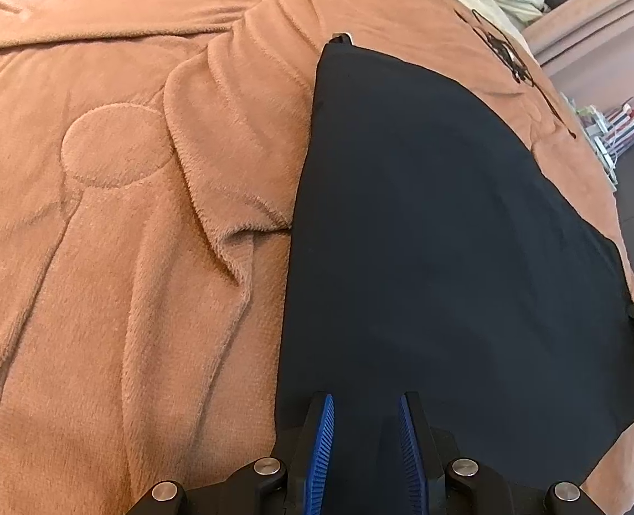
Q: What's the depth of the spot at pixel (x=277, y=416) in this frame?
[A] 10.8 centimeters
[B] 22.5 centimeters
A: A
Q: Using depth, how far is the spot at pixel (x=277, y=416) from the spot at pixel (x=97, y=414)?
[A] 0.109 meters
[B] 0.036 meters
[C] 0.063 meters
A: C
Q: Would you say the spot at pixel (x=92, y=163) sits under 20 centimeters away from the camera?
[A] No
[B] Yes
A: B
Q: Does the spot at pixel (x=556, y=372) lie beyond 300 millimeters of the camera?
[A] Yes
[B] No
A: B
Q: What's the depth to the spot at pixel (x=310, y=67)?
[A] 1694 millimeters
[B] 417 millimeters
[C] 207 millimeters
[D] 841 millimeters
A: C
